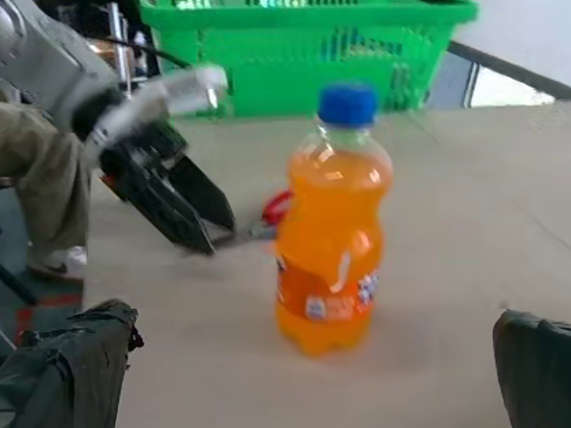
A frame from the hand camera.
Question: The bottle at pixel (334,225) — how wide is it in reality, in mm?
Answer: 52 mm

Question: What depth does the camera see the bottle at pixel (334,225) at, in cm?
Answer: 29.3 cm

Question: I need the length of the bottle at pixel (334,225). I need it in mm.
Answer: 154 mm

